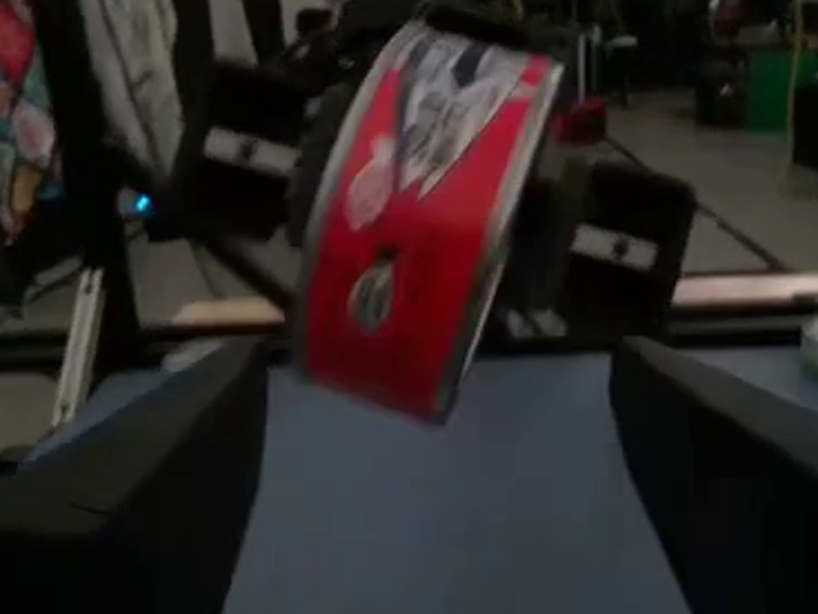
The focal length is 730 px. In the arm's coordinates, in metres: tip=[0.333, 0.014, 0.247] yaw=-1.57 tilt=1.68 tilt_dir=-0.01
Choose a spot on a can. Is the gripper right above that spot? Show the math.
Can: pixel (419, 219)
Spot straight below the gripper: below the image
Offset right in the image ~ -0.002 m
Offset up in the image ~ 0.017 m
Image right, in the arm's axes = (cos(yaw), sin(yaw)) = (cos(-1.57), sin(-1.57)) = (0.001, -1.000)
Image up, in the arm's axes = (-sin(yaw), cos(yaw)) = (1.000, 0.001)
Move = offset right * image right + offset up * image up = -0.002 * (0.001, -1.000) + 0.017 * (1.000, 0.001) = (0.017, 0.002) m
Target = tip + move = (0.333, 0.014) + (0.017, 0.002) = (0.350, 0.016) m
Distance to move = sqrt(0.017**2 + 0.002**2) = 0.017 m
Lined up (within 0.02 m)? 0.017 < 0.02, so yes
